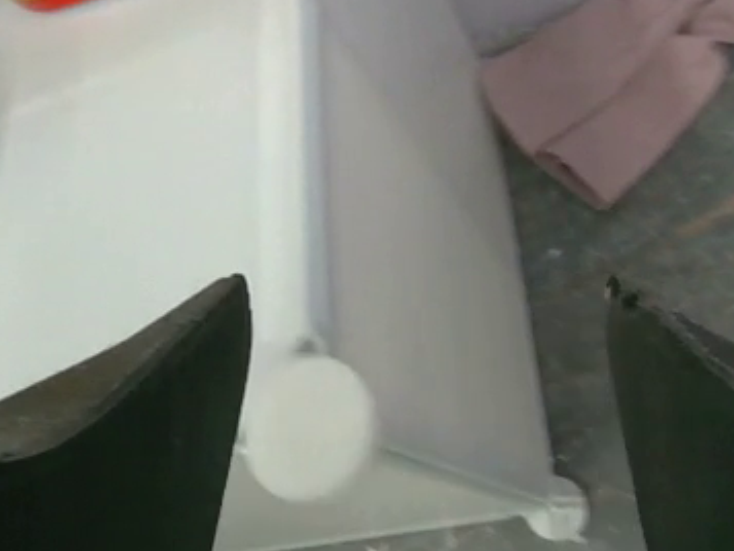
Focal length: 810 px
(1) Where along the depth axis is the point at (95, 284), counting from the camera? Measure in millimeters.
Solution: 261 mm
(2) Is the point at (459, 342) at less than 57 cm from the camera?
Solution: yes
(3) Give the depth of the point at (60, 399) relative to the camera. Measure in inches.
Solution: 3.7 in
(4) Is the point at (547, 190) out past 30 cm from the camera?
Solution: yes
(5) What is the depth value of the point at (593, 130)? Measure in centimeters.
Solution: 51.3 cm
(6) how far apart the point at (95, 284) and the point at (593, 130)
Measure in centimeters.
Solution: 35.8 cm
